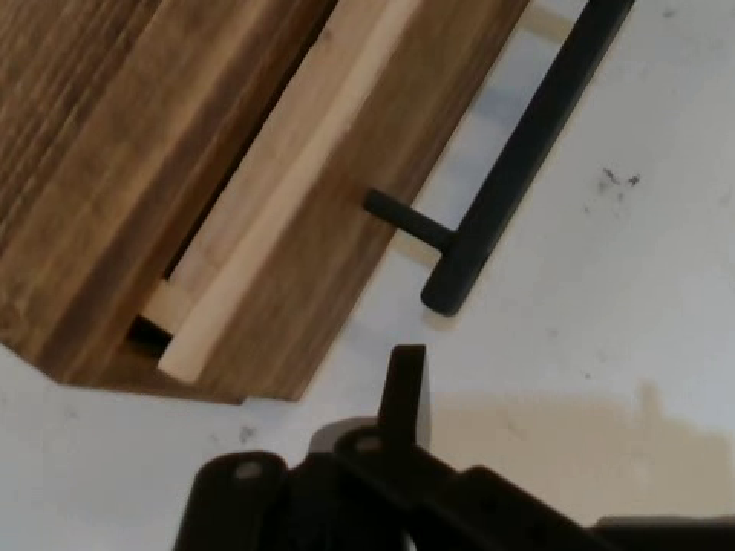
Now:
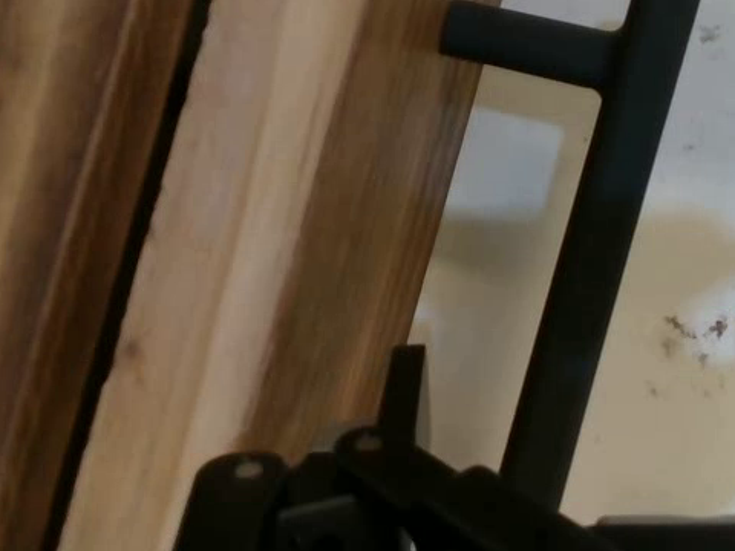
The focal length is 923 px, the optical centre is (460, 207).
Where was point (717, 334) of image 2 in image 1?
[632, 184]
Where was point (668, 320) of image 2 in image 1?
[605, 171]
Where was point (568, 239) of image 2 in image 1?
[554, 64]
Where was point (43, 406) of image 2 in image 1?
[286, 40]
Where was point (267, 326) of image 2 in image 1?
[396, 38]
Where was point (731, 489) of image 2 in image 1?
[618, 273]
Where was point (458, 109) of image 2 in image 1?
[510, 13]
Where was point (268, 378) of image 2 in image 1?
[389, 66]
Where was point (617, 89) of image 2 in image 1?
out of view
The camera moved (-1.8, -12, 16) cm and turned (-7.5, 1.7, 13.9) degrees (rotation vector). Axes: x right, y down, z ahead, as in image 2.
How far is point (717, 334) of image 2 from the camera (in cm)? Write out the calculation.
Match in image 1: (632, 184)
Lens distortion: small
With the camera's turn undone = (632, 184) rotated by (7.5, -1.7, -13.9) degrees = (581, 26)
Parallax in y = 26 - 334 = -308 px
Pixels from centre = 26 - 207 = -181 px
Depth = (focal length · move down - pixels from centre · move ahead) / parallax = (923 · (-12) - (-181) · 16) / (-308) = (-11076 - (-2896)) / (-308) = -8180 / (-308) = 26.6 cm
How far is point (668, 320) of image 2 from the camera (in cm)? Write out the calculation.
Match in image 1: (605, 171)
Lens distortion: small
With the camera's turn undone = (605, 171) rotated by (7.5, -1.7, -13.9) degrees = (552, 19)
Parallax in y = 19 - 320 = -301 px
Pixels from centre = 19 - 207 = -188 px
Depth = (focal length · move down - pixels from centre · move ahead) / parallax = (923 · (-12) - (-188) · 16) / (-301) = (-11076 - (-3008)) / (-301) = -8068 / (-301) = 26.8 cm
